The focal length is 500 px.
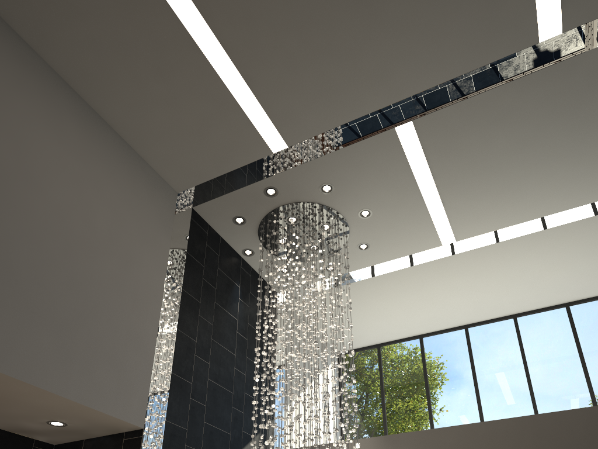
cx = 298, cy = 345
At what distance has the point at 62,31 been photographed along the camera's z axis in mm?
4652

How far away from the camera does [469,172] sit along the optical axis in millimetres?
6182

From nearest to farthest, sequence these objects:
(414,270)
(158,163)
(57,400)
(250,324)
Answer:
1. (57,400)
2. (158,163)
3. (250,324)
4. (414,270)

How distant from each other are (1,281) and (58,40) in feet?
8.08

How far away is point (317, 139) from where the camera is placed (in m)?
5.73

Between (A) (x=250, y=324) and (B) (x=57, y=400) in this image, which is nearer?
(B) (x=57, y=400)

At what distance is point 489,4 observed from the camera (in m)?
4.44

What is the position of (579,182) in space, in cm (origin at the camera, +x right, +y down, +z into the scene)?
(353, -204, 633)

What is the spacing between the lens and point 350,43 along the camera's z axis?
475 cm

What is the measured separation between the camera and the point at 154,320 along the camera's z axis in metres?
5.56

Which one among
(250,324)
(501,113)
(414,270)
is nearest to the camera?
(501,113)

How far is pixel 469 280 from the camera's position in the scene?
8258 mm

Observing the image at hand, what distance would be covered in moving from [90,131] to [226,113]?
4.72ft

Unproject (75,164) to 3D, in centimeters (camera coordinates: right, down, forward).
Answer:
(-221, -179, 498)

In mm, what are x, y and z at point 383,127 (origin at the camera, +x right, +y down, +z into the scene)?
(936, -2421, 5586)

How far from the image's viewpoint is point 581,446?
582cm

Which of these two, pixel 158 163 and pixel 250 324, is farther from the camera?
pixel 250 324

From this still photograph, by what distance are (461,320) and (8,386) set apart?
7644 millimetres

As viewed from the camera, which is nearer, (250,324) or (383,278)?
(250,324)

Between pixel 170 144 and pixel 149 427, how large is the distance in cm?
322

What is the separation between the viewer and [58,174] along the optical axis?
4754mm

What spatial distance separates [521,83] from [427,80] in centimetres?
97

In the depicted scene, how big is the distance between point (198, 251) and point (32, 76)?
2578 millimetres
